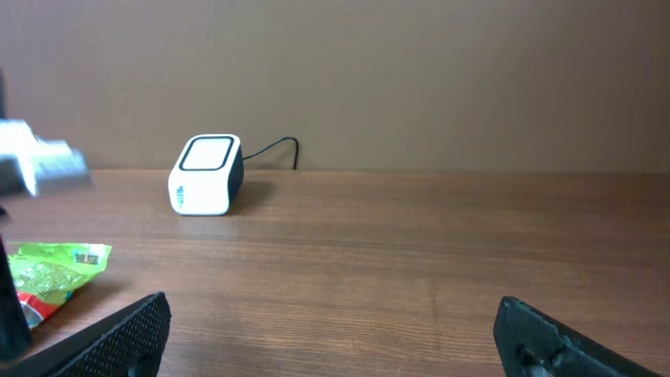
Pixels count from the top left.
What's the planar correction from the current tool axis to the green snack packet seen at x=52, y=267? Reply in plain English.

It's 28.9 cm left and 14.8 cm down.

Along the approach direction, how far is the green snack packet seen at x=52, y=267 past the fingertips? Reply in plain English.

Estimated 20.7 cm.

